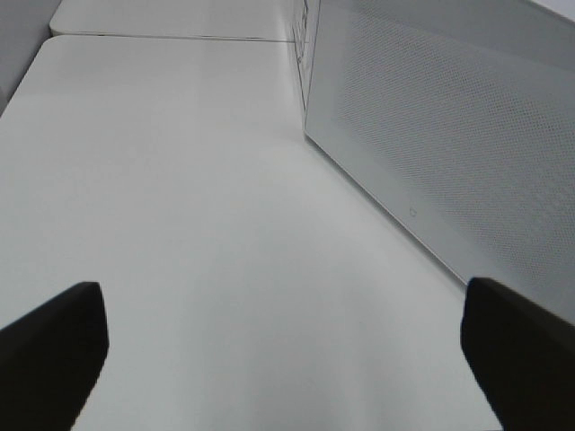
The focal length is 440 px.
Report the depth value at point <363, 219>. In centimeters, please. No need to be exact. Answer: 44cm
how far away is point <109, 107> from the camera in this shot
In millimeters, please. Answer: 540mm
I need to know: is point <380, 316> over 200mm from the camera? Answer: yes
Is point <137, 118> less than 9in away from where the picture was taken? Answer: no
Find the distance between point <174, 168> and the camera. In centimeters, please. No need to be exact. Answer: 48cm
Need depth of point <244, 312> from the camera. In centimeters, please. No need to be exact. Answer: 37cm
